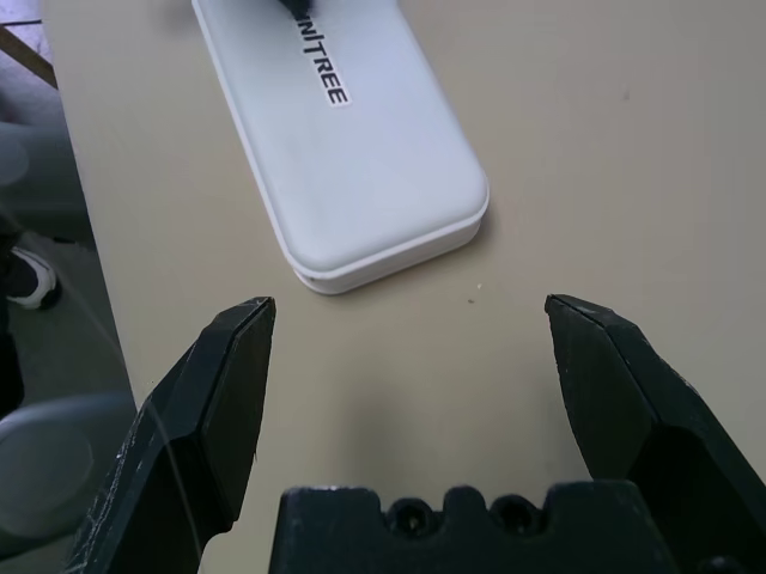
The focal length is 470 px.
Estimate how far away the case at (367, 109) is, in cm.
20.5
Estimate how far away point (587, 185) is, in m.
0.215
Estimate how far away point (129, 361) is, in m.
0.199
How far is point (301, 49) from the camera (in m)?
0.207
